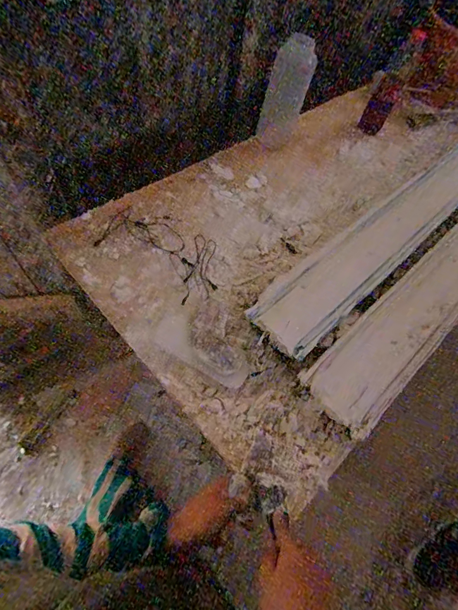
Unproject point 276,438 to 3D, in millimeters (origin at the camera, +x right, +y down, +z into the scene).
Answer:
(67, 188, 519)

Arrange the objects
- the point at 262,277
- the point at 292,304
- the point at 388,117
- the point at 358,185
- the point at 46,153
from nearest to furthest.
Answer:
the point at 292,304 < the point at 262,277 < the point at 46,153 < the point at 358,185 < the point at 388,117

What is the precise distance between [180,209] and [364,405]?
466 mm

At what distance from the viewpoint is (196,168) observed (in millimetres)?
754

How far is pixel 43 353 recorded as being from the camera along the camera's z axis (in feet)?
3.97

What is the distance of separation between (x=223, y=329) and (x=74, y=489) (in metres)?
0.87

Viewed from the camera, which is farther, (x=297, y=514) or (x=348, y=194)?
(x=348, y=194)

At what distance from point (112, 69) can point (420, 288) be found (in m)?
0.67

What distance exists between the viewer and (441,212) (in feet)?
2.38

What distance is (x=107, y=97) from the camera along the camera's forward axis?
68.5cm

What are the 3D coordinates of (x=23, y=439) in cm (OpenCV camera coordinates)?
(-63.5, 41.8, 114.1)

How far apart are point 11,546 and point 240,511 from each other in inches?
9.56

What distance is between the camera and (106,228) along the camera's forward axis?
650 mm

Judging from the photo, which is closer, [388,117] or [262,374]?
[262,374]

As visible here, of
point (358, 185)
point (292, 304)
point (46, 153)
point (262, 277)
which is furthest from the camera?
point (358, 185)

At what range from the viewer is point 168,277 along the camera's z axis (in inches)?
24.44

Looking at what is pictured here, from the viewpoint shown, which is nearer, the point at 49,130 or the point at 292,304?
the point at 292,304

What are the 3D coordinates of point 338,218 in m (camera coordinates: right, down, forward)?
(0.220, -0.174, 0.739)

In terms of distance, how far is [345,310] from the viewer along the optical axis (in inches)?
23.13

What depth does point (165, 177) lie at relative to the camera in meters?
0.74

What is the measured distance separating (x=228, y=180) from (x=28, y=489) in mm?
1045

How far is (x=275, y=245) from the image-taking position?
69.1cm

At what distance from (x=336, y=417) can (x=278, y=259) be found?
292 millimetres
